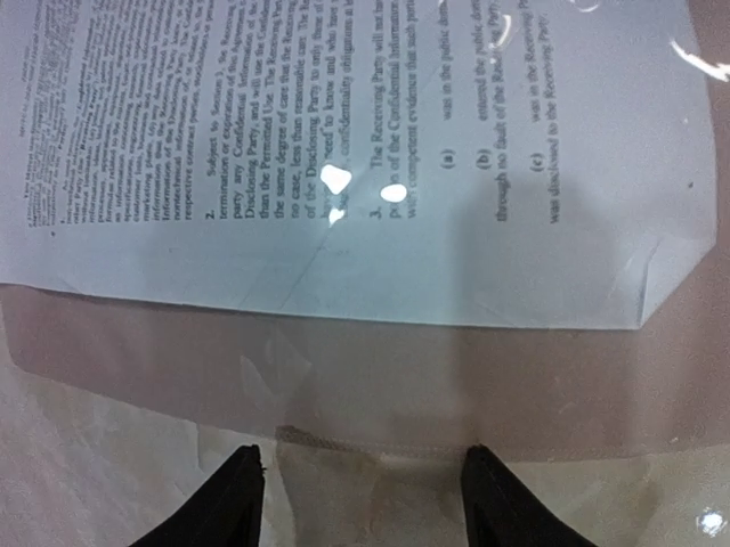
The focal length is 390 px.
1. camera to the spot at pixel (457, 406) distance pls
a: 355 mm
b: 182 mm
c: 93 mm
c
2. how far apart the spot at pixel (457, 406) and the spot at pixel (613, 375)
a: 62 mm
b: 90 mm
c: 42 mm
c
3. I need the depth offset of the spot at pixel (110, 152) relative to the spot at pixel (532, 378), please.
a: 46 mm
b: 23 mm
b
